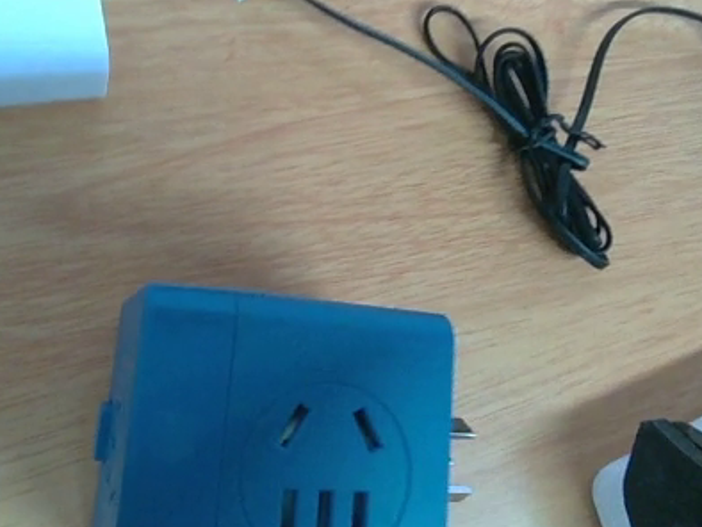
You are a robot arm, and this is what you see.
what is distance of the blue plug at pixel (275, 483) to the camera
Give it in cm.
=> 11.9 cm
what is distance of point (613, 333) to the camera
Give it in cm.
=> 22.4 cm
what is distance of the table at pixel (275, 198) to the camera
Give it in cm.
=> 18.6 cm
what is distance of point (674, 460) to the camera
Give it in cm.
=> 8.8 cm
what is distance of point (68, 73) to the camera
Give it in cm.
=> 14.8 cm
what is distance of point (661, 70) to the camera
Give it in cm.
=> 24.5 cm
